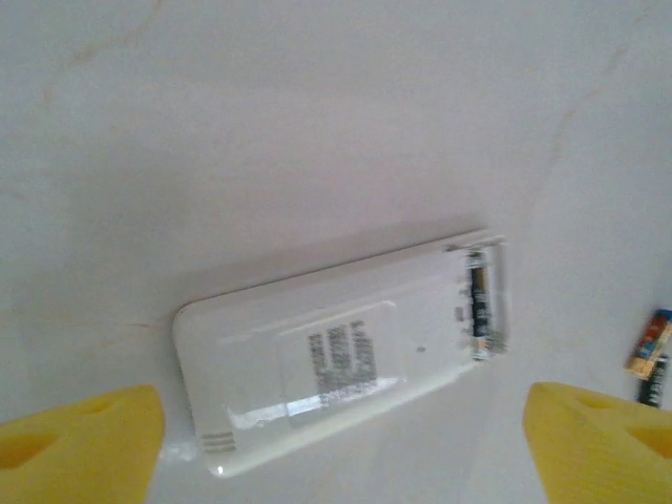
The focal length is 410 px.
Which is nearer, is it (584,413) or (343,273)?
(584,413)

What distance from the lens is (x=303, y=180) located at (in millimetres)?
134

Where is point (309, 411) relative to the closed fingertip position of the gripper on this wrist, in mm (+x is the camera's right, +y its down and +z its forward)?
(-10, 15, 34)

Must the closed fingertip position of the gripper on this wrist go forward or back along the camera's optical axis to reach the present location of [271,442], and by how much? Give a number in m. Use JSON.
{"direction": "forward", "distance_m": 0.031}

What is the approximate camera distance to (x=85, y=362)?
0.114 m

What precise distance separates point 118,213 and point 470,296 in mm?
120

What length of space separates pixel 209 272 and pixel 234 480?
72 millimetres

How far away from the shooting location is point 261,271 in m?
0.132

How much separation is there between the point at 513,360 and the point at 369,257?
0.314ft

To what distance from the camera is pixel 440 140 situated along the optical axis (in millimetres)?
155

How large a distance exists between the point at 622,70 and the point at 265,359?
0.210 metres

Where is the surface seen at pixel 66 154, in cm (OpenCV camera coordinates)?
(-6.9, -2.5, 10.5)

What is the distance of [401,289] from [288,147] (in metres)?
0.059

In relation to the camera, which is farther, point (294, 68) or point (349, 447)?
point (349, 447)

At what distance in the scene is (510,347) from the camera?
18.9cm

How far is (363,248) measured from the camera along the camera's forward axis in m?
0.147

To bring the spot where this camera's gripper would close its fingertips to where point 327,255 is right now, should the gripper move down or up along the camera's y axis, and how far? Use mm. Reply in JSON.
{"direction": "up", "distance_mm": 33}

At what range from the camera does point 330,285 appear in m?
0.128

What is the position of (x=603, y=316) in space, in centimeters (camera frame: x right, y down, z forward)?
(14.1, 3.5, 21.7)

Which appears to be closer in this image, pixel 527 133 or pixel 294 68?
pixel 294 68

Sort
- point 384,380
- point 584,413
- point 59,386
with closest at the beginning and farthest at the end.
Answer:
point 584,413 → point 59,386 → point 384,380

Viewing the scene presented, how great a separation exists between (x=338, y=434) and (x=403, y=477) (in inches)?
1.63

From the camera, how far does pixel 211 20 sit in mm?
115

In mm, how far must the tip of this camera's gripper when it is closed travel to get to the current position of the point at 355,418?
49

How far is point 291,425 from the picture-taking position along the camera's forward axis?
126mm

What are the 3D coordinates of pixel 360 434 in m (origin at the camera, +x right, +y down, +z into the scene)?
(0.009, 0.070, 0.158)

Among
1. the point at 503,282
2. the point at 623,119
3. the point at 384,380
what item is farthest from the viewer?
the point at 623,119
